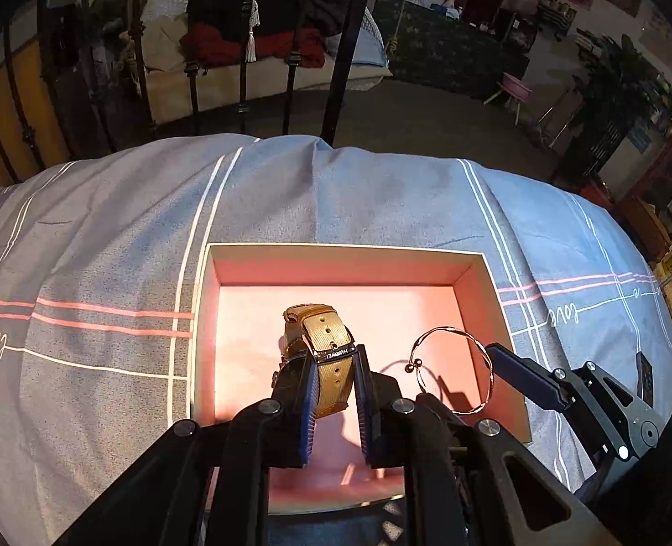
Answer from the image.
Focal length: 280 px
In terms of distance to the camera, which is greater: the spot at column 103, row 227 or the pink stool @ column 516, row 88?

the pink stool @ column 516, row 88

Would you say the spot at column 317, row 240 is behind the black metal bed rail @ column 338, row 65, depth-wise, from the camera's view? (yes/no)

no

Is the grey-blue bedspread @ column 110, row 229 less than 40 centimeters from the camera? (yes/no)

yes

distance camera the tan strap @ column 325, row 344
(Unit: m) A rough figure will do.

0.11 meters

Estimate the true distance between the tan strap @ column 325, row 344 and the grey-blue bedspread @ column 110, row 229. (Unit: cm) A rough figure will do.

22 centimeters

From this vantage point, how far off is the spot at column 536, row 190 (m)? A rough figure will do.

0.36 meters

